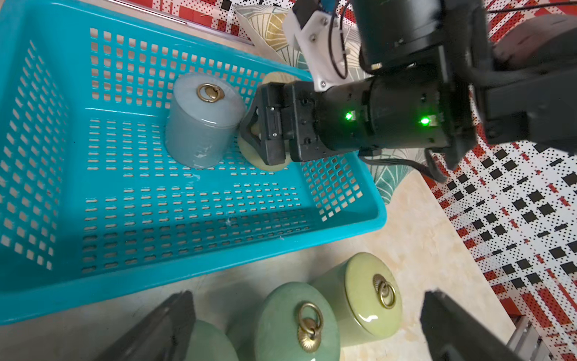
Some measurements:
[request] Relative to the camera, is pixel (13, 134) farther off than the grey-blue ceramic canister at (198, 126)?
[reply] No
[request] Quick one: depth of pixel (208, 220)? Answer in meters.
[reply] 0.308 m
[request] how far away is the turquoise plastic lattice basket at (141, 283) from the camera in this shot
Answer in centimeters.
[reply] 15.8 cm
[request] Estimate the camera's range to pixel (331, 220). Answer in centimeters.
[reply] 36.7 cm
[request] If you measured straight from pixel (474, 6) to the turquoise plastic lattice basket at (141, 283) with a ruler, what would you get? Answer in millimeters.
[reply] 238 mm
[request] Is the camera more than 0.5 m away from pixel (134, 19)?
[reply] No
